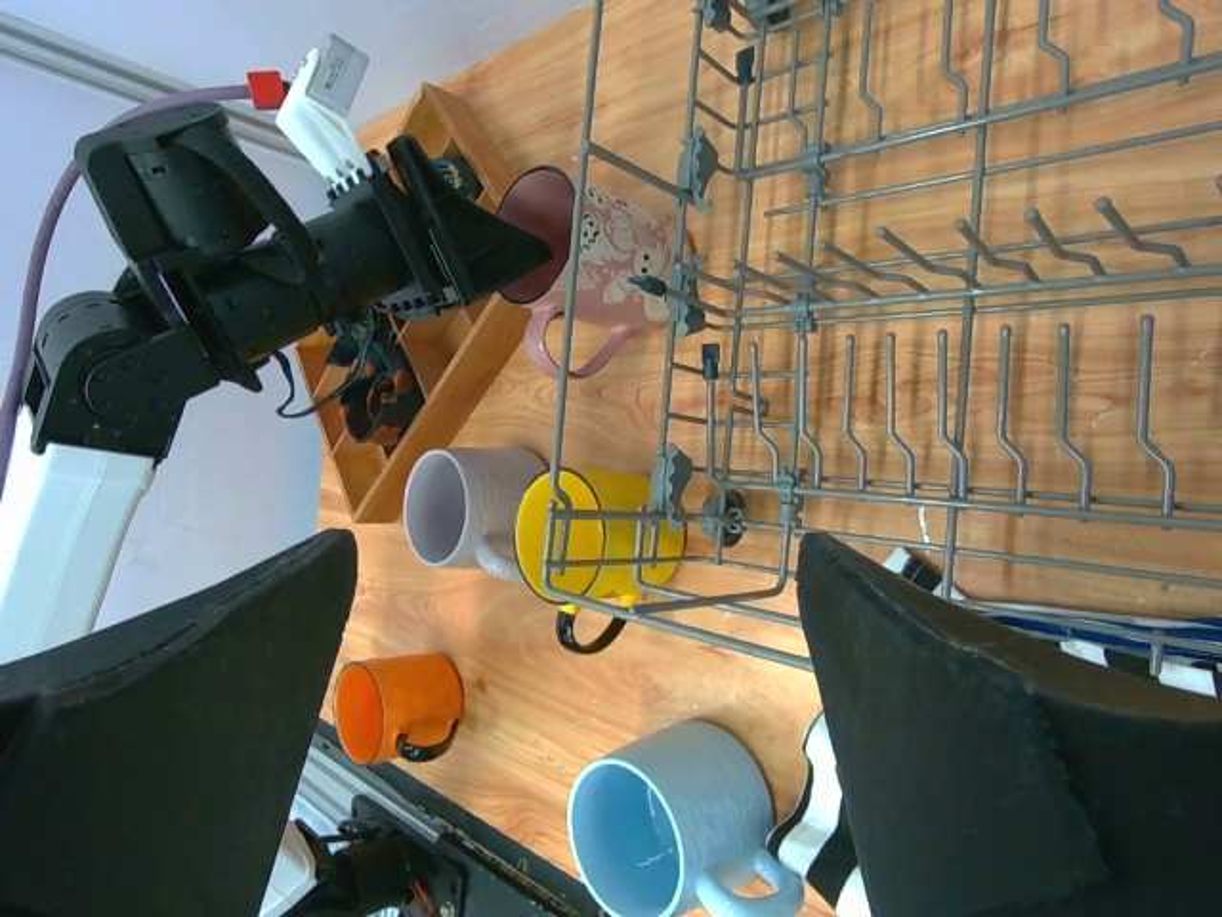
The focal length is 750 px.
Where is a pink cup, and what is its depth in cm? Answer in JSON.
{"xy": [625, 237], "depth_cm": 46.8}
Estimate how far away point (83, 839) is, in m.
0.073
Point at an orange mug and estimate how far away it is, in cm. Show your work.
Position in the image: (401, 702)
Edge pixels: (334, 714), (462, 705)
Size in pixels = sqrt((462 - 334)^2 + (714 - 705)^2) = 128 px
True size: about 11.6 cm
Distance from the camera = focal length * true size / size in pixels = 750 * 11.6 / 128 = 68.0 cm
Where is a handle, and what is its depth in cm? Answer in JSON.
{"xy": [766, 868], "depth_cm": 42.6}
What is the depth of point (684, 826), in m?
0.402
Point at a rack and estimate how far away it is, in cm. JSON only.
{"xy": [944, 344], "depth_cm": 37.7}
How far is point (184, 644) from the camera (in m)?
0.090
